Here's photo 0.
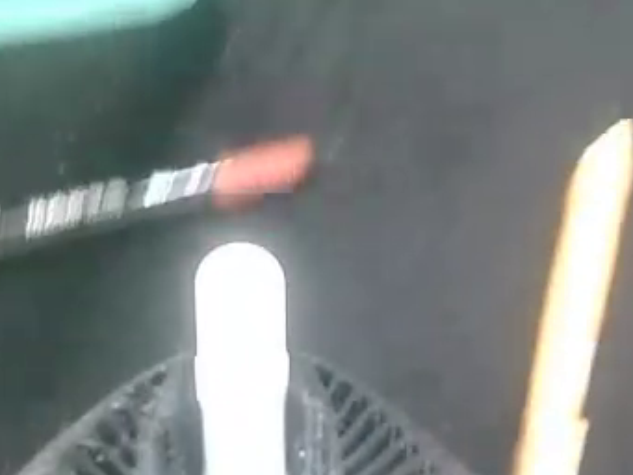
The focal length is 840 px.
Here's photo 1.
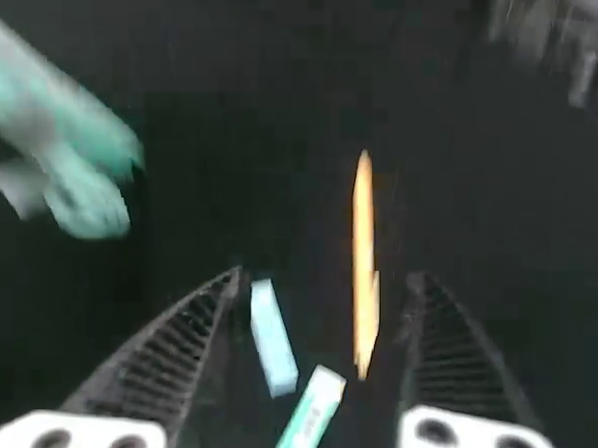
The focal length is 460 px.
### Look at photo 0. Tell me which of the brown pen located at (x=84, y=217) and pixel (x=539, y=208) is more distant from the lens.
Pixel (x=539, y=208) lies farther out.

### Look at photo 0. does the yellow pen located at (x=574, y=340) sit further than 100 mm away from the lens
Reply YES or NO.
YES.

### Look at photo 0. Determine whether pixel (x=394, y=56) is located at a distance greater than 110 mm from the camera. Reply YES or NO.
YES.

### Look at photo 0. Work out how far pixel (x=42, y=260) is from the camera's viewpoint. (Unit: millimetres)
222 mm from the camera.

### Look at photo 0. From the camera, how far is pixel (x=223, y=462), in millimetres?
The camera is 125 mm from pixel (x=223, y=462).

